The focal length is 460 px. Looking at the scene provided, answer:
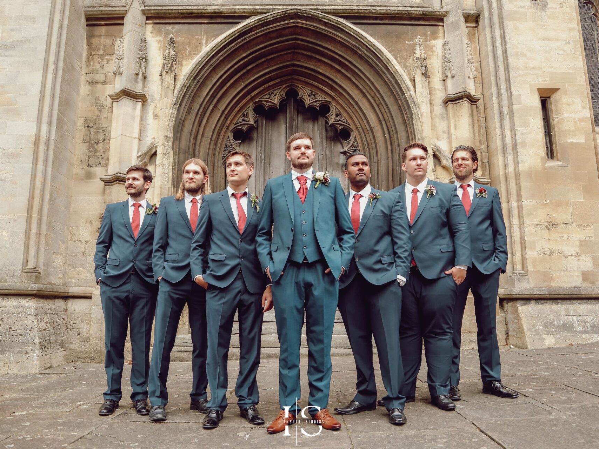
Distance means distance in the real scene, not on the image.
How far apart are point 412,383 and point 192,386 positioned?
1828mm

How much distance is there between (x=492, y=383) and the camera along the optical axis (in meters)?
3.73

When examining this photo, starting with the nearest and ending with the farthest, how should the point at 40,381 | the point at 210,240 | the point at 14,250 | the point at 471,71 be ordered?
the point at 210,240 < the point at 40,381 < the point at 14,250 < the point at 471,71

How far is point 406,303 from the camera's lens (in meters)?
3.58

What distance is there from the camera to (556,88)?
7460 mm

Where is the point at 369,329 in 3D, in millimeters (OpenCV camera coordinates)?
(531, 799, 3489)

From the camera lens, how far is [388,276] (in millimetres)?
3311

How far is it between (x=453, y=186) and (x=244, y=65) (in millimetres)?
5738

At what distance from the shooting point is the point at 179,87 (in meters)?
7.70

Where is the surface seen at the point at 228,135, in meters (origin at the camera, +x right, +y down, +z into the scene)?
(-1.36, -1.69, 8.76)

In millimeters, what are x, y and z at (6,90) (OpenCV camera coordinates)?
(-4397, -2006, 6916)

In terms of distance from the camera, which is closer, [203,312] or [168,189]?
[203,312]

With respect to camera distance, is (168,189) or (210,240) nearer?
(210,240)

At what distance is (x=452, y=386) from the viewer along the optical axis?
369 centimetres

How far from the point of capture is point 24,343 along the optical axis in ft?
19.7

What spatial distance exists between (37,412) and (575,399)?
4132 mm

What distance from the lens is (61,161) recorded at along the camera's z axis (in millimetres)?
7244

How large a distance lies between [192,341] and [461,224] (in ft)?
7.53

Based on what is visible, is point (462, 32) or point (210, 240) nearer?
point (210, 240)

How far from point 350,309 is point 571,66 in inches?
260

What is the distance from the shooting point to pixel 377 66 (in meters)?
8.12

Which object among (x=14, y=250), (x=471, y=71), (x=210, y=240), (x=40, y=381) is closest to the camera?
(x=210, y=240)

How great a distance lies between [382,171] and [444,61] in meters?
2.12
